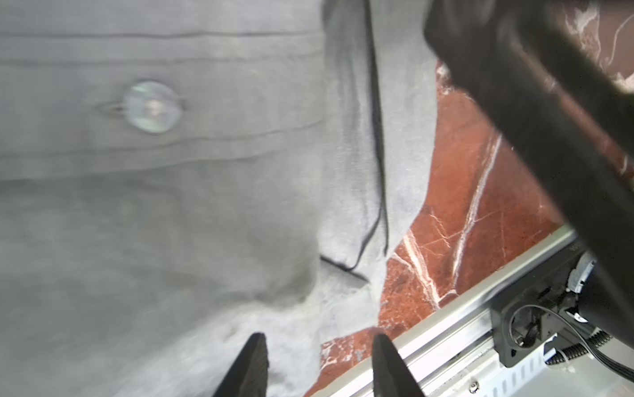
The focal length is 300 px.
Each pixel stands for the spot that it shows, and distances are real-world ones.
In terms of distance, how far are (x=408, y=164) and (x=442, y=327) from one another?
0.13 m

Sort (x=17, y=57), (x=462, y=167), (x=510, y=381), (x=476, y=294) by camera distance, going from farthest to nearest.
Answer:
1. (x=510, y=381)
2. (x=476, y=294)
3. (x=462, y=167)
4. (x=17, y=57)

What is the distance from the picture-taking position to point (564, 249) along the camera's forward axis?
0.793 ft

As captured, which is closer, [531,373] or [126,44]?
[126,44]

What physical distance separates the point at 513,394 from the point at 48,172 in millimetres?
367

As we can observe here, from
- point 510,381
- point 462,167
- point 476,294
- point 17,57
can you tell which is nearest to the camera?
point 17,57

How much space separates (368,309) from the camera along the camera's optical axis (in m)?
0.19

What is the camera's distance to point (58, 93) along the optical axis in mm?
69

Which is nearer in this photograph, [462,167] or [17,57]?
[17,57]

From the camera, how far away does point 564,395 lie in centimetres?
32.4

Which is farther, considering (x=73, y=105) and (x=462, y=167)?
(x=462, y=167)

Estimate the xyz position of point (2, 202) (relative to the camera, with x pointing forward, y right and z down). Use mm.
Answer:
(74, -77, 1)

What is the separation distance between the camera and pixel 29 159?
0.07 m

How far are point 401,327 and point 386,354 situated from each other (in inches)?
5.35

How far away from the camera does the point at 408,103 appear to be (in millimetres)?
141

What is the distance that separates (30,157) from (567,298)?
33.4 cm

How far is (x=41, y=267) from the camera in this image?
8.3cm

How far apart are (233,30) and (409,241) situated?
15.0 centimetres

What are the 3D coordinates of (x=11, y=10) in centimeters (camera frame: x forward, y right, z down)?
(6.2, -6.5, -3.7)

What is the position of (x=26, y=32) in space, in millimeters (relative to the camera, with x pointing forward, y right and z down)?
(64, -63, -34)

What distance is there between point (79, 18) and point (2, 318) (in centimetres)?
7.7

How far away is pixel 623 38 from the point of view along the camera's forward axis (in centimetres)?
20.1

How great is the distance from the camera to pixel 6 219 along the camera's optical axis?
0.08m
